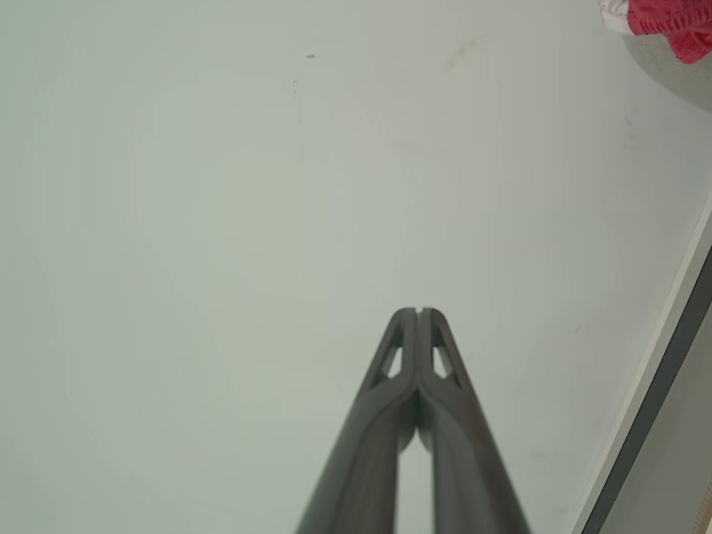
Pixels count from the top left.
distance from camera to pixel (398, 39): 488 mm
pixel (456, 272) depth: 594 mm
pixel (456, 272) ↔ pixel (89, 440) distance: 686 mm
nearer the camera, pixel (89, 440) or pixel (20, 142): Pixel (20, 142)
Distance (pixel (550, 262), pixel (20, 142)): 681 mm
